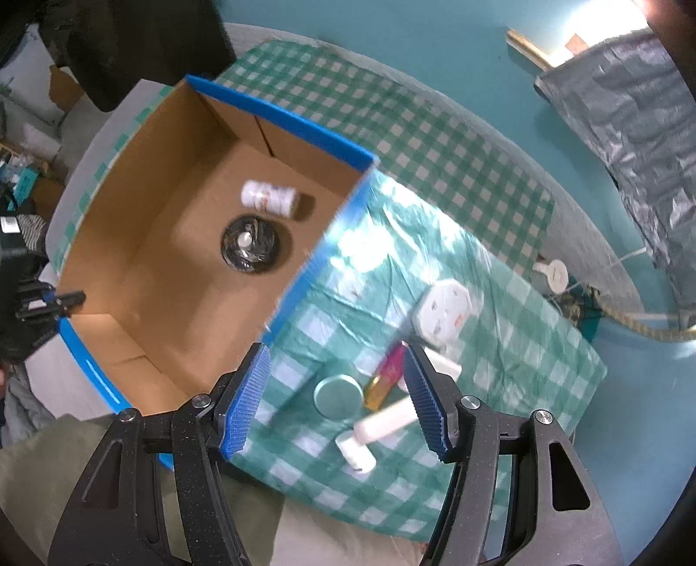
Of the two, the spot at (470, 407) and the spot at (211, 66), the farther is the spot at (211, 66).
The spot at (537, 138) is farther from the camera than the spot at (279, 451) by 228 mm.
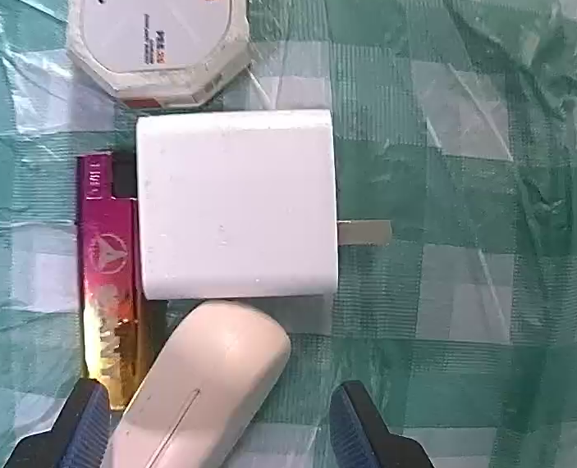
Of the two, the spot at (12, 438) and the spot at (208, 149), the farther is the spot at (12, 438).
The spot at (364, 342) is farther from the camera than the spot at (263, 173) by 29 mm.
